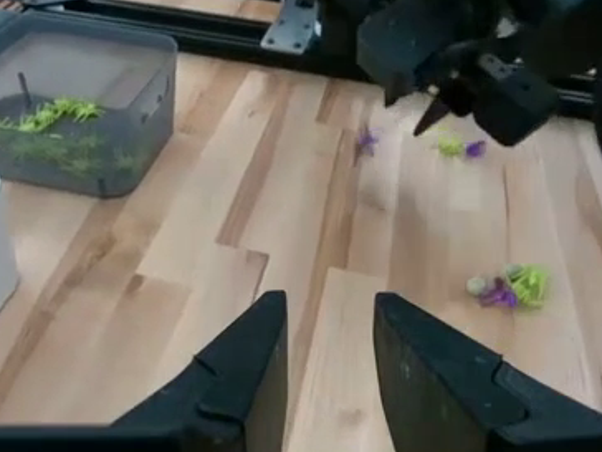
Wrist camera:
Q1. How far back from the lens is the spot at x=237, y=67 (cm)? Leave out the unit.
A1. 59.5

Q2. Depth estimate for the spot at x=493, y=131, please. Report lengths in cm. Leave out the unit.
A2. 37.5

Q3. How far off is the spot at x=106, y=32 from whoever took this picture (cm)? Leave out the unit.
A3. 47.6

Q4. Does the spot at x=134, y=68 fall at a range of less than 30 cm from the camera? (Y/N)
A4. N

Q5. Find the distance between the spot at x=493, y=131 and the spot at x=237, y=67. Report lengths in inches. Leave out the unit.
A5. 12.6

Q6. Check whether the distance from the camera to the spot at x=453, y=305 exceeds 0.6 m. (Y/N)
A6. N

